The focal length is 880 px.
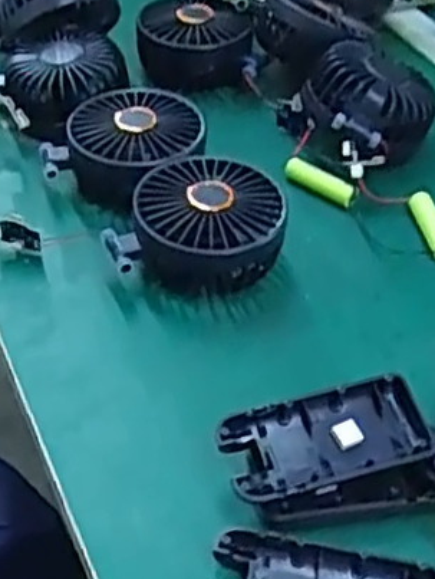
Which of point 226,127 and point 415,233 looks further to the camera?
point 226,127

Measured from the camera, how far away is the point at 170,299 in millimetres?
500

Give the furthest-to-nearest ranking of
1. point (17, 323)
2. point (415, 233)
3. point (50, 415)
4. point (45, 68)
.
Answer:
point (45, 68) → point (415, 233) → point (17, 323) → point (50, 415)

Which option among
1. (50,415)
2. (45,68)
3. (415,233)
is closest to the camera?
(50,415)

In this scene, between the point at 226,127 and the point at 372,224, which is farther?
the point at 226,127

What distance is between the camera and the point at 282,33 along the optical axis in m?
0.65

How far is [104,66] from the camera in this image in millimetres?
605

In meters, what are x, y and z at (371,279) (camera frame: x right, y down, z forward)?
(0.089, -0.006, 0.521)

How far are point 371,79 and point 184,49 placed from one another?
5.70 inches

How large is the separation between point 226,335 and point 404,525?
14.4 cm

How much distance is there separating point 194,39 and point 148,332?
0.26 m

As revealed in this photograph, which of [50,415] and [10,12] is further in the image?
[10,12]

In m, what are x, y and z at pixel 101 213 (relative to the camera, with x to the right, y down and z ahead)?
(-0.074, -0.048, 0.555)

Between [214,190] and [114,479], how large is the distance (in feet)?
0.57

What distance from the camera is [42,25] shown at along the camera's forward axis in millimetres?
617

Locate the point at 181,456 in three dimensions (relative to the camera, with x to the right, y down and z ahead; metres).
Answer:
(-0.018, 0.081, 0.425)

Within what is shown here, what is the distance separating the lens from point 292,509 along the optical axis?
15.39 inches

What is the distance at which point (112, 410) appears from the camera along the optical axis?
1.456 ft

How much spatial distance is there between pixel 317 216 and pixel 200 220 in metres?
0.11

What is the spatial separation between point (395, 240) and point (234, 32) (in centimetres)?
20.7

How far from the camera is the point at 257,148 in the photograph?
62.3 cm

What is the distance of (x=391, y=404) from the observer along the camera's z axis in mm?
421

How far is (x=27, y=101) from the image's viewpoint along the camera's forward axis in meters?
0.60
